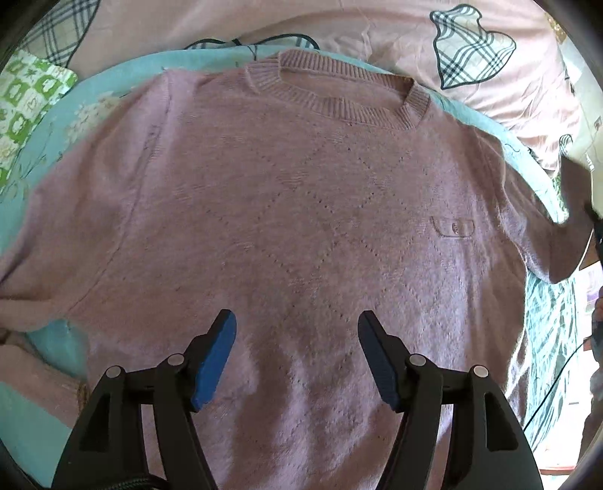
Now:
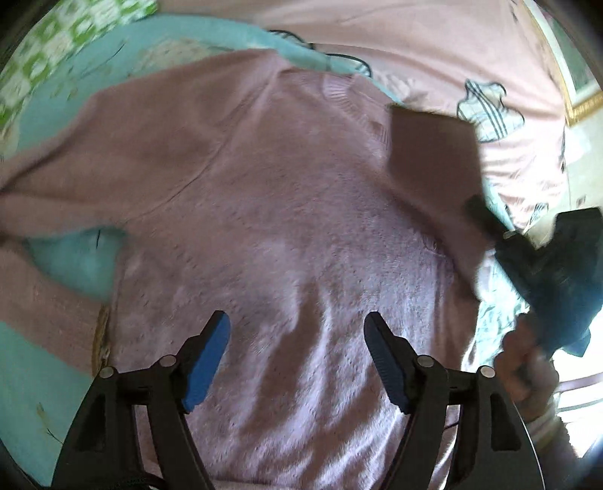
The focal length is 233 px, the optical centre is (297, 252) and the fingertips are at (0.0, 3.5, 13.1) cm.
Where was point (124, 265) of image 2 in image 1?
[88, 346]
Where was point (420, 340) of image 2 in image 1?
[448, 358]
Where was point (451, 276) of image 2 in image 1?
[485, 260]
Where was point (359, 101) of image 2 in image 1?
[301, 79]
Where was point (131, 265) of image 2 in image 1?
[92, 346]
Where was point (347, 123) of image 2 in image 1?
[288, 112]
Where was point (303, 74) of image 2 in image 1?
[220, 78]
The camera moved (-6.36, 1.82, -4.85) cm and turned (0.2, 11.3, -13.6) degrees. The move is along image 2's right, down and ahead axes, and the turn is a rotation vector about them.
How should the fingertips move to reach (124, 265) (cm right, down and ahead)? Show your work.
Match in image 1: (88, 346)
Lens distortion: too large to triangulate
Estimated depth ~ 12.4 cm
Right of the camera ~ -11.6 cm
Down from the camera ~ 0.9 cm
From the fingertips = (right, down, depth) - fingertips = (-11.6, 0.9, 12.4) - (0.0, 3.5, 13.1) = (-11.6, -2.6, -0.7) cm
Would the fingertips close on that exact spot? no
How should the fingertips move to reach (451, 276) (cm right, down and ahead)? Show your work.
Match in image 1: (485, 260)
Lens distortion: too large to triangulate
Estimated depth ~ 26.6 cm
Right of the camera ~ 20.9 cm
Down from the camera ~ 3.3 cm
From the fingertips = (right, down, depth) - fingertips = (20.9, 3.3, 26.6) - (0.0, 3.5, 13.1) = (20.9, -0.2, 13.5) cm
Would the fingertips close on that exact spot? no
